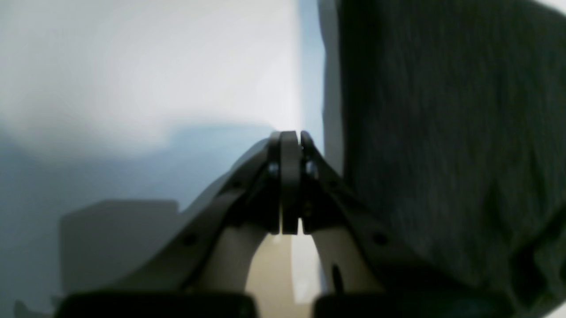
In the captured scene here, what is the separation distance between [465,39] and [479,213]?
10.3 cm

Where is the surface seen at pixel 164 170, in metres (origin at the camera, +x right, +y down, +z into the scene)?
(-0.057, 0.004, 0.111)

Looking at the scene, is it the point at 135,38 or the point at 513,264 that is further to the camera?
the point at 513,264

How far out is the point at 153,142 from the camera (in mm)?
110

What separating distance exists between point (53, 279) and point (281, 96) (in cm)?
13.5

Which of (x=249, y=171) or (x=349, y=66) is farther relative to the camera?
(x=349, y=66)

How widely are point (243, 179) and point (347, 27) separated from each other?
9.6cm

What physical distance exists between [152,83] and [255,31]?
2.13 inches

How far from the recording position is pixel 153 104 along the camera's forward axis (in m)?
0.110

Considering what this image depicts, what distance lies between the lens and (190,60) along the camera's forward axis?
11.2 centimetres

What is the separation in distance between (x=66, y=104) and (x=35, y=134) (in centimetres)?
1.8

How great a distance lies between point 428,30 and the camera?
0.131 m

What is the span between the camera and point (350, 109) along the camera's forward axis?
12.5 cm

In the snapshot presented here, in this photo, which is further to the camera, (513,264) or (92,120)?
(513,264)

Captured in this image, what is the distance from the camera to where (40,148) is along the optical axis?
0.102 metres

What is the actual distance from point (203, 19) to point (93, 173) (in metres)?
0.086

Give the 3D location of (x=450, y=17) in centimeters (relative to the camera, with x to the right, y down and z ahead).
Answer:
(9.1, -8.1, 13.3)

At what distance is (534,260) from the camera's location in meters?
0.151

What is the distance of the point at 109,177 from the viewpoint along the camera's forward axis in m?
0.107

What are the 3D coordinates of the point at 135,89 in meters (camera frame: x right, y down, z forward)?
(-0.069, -0.033, 0.108)

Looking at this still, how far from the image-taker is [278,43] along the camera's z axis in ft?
0.386
